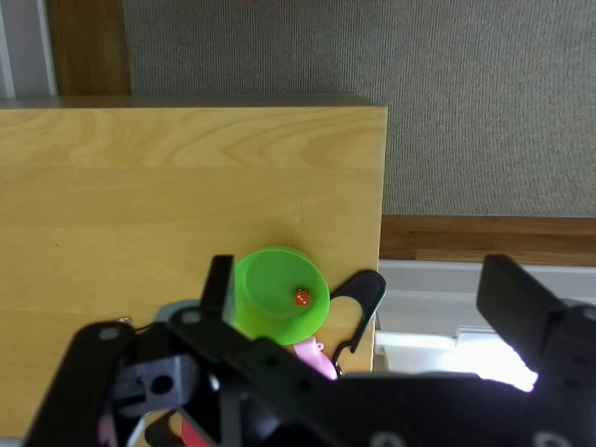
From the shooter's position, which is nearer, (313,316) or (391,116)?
(313,316)

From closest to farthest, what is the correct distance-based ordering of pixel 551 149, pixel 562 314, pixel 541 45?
pixel 562 314 < pixel 541 45 < pixel 551 149

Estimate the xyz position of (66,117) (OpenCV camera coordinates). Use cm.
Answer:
(-26.9, -12.4, 51.4)

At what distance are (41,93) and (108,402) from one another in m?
1.399

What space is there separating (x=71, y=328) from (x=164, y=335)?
573 millimetres

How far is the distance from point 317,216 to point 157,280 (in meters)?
0.220

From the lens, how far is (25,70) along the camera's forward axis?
3.813ft

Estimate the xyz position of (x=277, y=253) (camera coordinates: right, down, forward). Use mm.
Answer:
(-25, 36, 542)

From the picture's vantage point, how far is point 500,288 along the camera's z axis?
5.88 inches

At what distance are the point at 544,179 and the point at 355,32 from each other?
68.2 cm

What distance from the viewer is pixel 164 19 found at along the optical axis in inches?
49.11

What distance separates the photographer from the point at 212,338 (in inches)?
4.13

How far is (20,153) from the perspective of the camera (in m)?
0.530

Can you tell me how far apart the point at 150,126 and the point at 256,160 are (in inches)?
5.03

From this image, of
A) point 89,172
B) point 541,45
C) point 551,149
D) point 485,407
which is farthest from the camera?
point 551,149

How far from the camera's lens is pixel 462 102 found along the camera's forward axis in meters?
1.290

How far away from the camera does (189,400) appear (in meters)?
0.114

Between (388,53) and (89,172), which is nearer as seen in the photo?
(89,172)

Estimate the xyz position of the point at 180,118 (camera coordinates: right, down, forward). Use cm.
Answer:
(-13.4, -12.0, 51.0)

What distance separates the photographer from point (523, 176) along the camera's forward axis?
1352mm

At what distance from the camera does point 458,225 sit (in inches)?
55.41

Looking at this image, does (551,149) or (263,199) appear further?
(551,149)

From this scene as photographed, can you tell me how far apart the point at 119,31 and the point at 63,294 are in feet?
3.112
